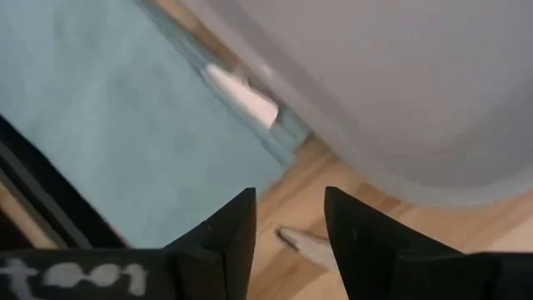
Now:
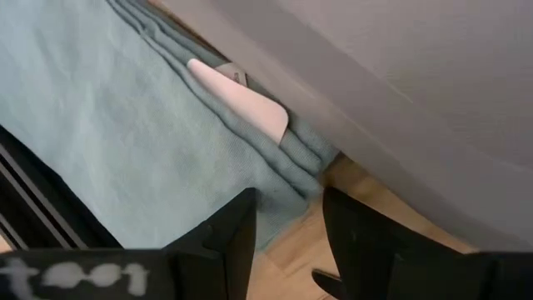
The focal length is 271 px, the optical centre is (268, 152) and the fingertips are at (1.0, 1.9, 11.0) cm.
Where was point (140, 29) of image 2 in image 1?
[168, 36]
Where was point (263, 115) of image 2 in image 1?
[259, 108]
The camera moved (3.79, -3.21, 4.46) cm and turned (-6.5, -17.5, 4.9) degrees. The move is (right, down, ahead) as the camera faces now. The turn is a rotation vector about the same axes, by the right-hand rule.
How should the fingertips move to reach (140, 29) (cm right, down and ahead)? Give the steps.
Match in image 1: (168, 36)
Lens distortion: small
With the camera's turn undone = (168, 36) rotated by (6.5, 17.5, -4.9) degrees = (242, 13)
Shift in x = 242 - 140 = 102 px
Pixels from centre = 242 - 268 = -26 px
Depth = (focal length × move right - pixels from centre × move ahead) / shift = (271 × 3.79 - (-26) × 4.46) / 102 = (1027.09 - (-115.96)) / 102 = 1143.05 / 102 = 11.2 cm
Right of the camera = (x - centre x) × depth / focal length = (140 - 268) × 11.2 / 271 = -5.3 cm
Down from the camera = (y - centre y) × depth / focal length = (29 - 152) × 11.2 / 271 = -5.1 cm
Offset = (right, down, depth) - fingertips = (-5.3, -5.1, 11.2) - (1.0, 1.9, 11.0) = (-6.3, -7.0, 0.2) cm
Would closing now pinch that exact spot? no
